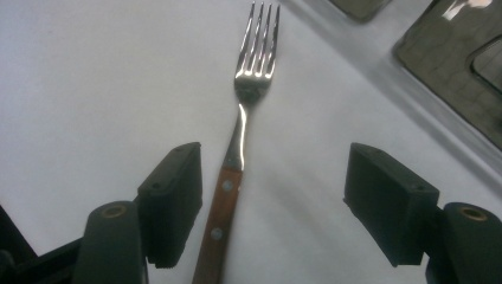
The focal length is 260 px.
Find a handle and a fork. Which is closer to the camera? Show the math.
Handle: pixel (218, 225), depth ≈ 14.9 cm
Fork: pixel (257, 60), depth ≈ 17.5 cm
Comparison: 14.9 < 17.5
Closer: handle
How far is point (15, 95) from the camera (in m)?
0.172
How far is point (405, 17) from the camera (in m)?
0.179
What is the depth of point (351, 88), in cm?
16.9
